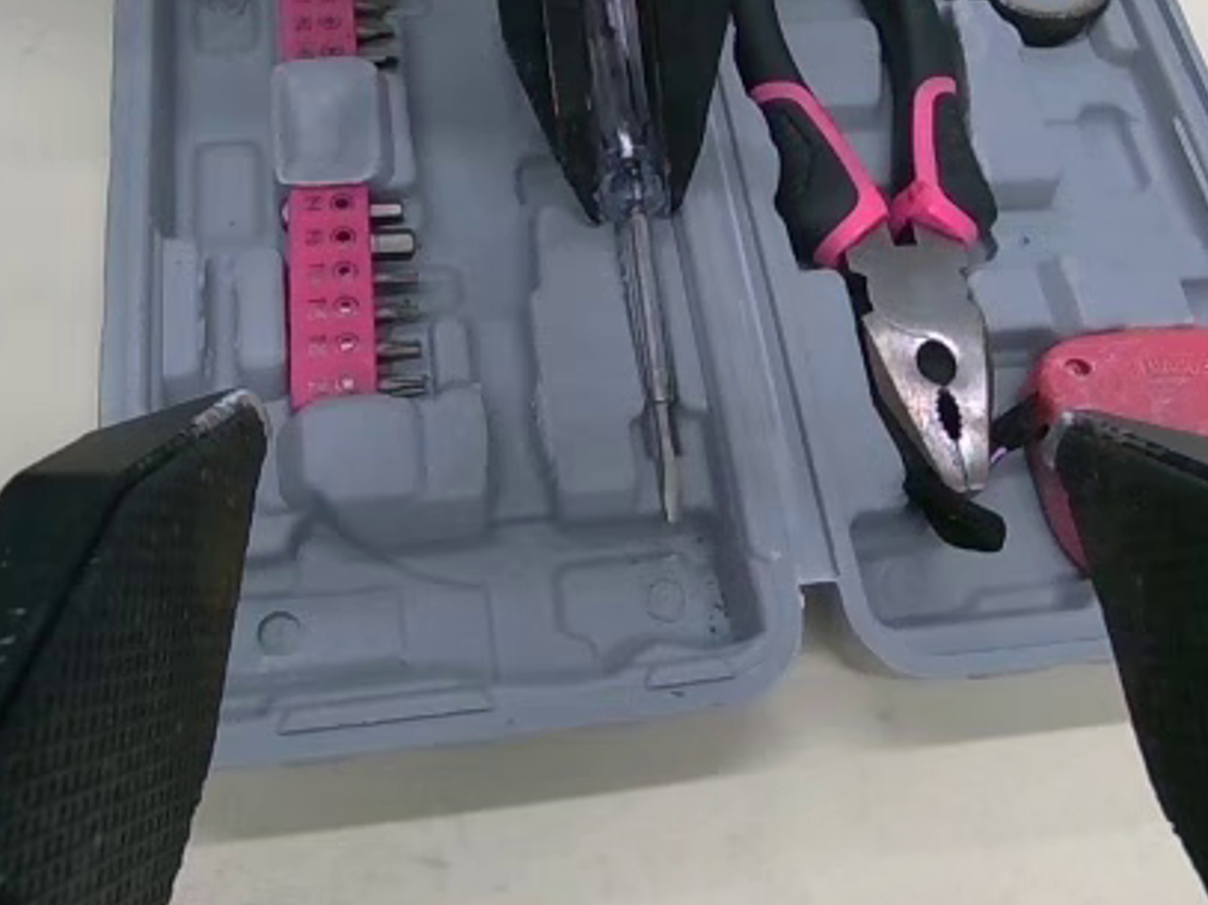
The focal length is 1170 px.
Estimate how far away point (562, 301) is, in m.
0.23
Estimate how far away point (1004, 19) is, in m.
0.28
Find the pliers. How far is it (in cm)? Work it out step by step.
Position in the image: (903, 244)
Edges: (792, 244), (990, 189)
Size in pixels = sqrt((990 - 792)^2 + (244 - 189)^2) = 205 px
Actual size ≈ 4.5 cm
Distance from the camera = focal length * actual size / size in pixels = 1170 * 4.5 / 205 = 25.7 cm
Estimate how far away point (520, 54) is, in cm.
21.5
